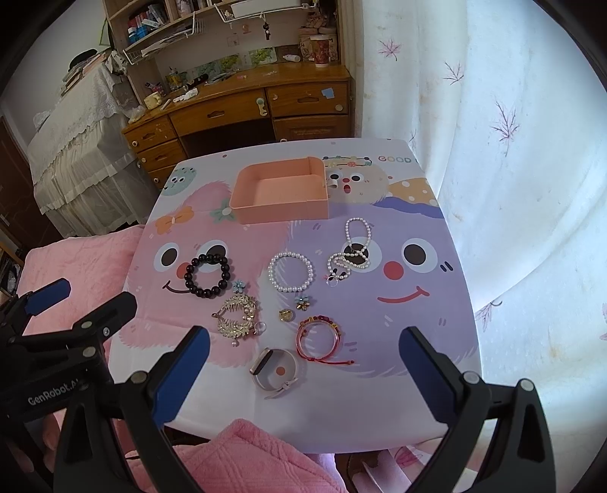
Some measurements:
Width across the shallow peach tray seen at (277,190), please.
Roughly 18.6 centimeters
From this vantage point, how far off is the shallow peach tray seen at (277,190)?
Roughly 46.1 centimeters
